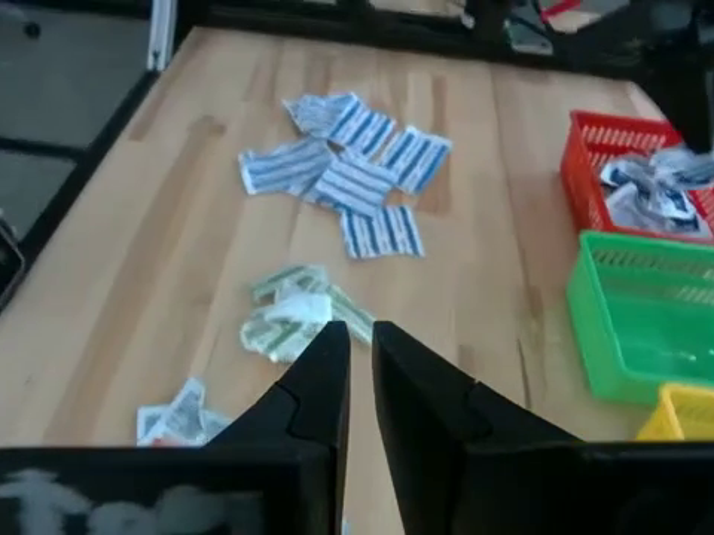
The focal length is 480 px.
What distance separates the surface at (x=647, y=130) from the camera? Use a full sentence.
Measured from the camera, the surface at (x=647, y=130) is 454 millimetres away.
What's the as-the-crow-flies distance from the surface at (x=585, y=217) to the surface at (x=37, y=30)? Use a full sentence.
distance from the surface at (x=585, y=217) to the surface at (x=37, y=30) is roughly 2722 millimetres
What's the depth to the surface at (x=673, y=42)? Use a full sentence.
The distance between the camera and the surface at (x=673, y=42) comes out to 320 millimetres.
Work out how far the surface at (x=149, y=121) is from the surface at (x=680, y=421). Use a full sentence.
Between the surface at (x=149, y=121) and the surface at (x=680, y=421), the distance is 492 millimetres.
